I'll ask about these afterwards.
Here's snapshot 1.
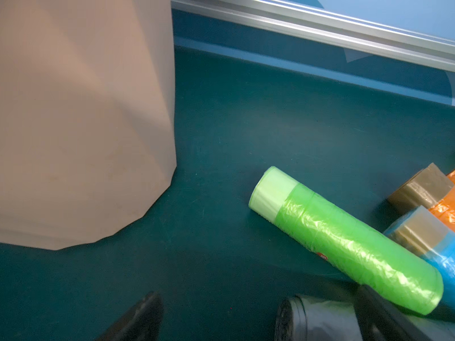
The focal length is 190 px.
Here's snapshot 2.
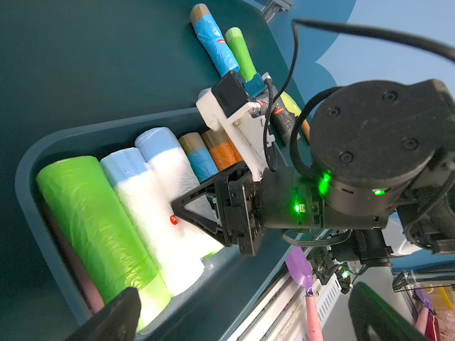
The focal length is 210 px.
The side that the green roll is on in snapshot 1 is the right.
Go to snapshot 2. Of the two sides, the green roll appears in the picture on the left.
